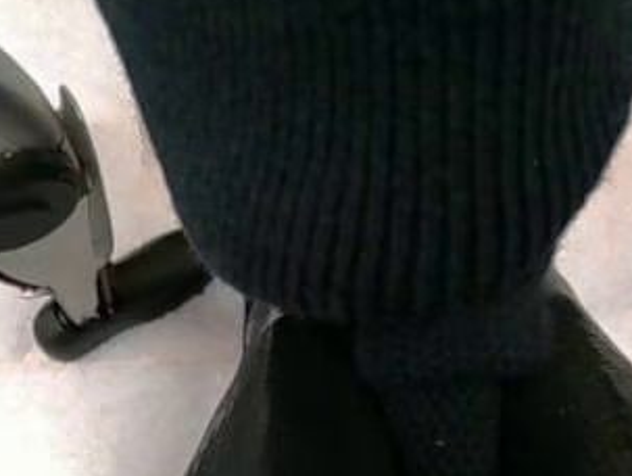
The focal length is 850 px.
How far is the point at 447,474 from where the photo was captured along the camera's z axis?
2.35 inches

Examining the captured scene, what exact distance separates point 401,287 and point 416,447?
1.2 cm

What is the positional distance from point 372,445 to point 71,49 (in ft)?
2.76

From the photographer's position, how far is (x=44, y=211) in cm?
48.3

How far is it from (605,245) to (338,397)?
2.545 ft

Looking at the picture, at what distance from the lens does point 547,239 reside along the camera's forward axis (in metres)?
0.06

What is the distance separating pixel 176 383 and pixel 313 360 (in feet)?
2.31

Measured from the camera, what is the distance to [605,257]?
2.577ft

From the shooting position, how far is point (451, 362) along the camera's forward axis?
0.06 meters

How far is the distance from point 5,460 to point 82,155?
1.232 ft

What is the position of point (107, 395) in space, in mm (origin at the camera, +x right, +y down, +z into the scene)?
(-189, 143, 751)

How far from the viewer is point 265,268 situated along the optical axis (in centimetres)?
6.7

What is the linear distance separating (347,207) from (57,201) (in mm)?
448

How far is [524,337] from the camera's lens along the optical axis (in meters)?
0.06

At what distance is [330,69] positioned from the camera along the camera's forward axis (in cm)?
5.9

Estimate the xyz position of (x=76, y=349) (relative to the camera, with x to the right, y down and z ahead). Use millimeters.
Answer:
(-212, 99, 736)

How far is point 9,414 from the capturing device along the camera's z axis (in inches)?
29.79

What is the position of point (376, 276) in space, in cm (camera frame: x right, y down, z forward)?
(0.4, 0.3, 6.3)
